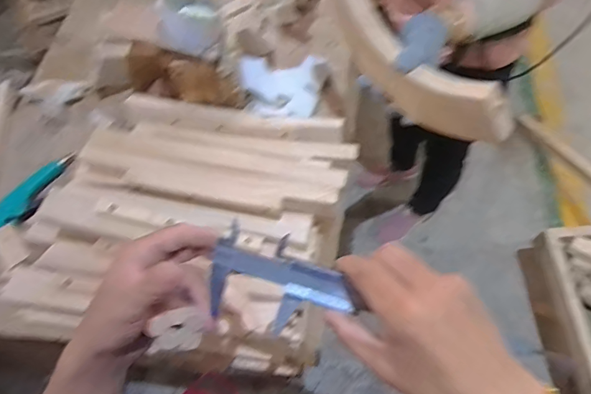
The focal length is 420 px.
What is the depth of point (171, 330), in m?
0.317
